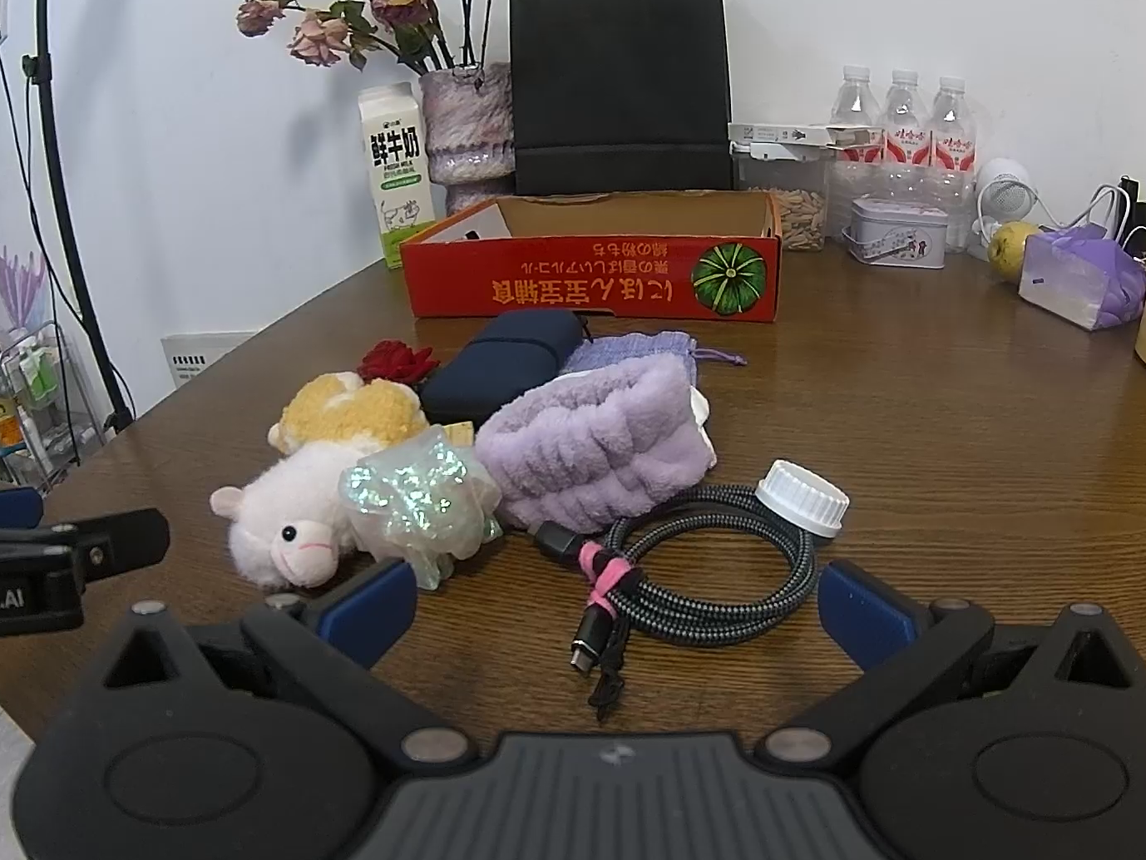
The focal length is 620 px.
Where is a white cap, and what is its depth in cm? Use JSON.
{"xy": [791, 491], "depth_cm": 25.1}
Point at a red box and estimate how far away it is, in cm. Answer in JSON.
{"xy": [680, 254], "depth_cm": 47.4}
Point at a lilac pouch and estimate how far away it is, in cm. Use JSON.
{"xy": [1077, 274], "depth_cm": 45.8}
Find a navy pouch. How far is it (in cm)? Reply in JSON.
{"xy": [523, 348], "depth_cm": 39.7}
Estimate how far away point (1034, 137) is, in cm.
61.9
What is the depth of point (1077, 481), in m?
0.279
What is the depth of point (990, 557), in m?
0.241
